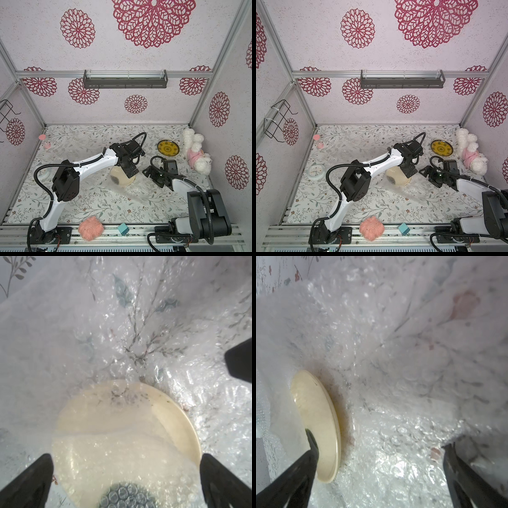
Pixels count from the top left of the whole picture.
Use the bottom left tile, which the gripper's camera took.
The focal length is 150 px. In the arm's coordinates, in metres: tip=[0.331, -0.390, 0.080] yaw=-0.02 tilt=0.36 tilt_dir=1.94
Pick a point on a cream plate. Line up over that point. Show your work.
Cream plate: pixel (129, 418)
Going straight down, the gripper lands at: (138, 416)
Error right in the picture ~ -0.010 m
Error up in the picture ~ -0.003 m
Picture right, in the arm's axes = (cos(yaw), sin(yaw)) = (cos(-0.02), sin(-0.02)) = (1.000, -0.020)
Picture up, in the arm's axes = (-sin(yaw), cos(yaw)) = (0.020, 1.000)
Move = error right * picture right + error up * picture up = -0.010 * (1.000, -0.020) + (-0.003) * (0.020, 1.000) = (-0.010, -0.003) m
Target = tip + move = (0.331, -0.390) + (-0.010, -0.003) = (0.321, -0.393) m
Distance to move = sqrt((-0.010)**2 + (-0.003)**2) = 0.010 m
Lined up before the move (within 0.02 m)? 0.010 < 0.02, so yes
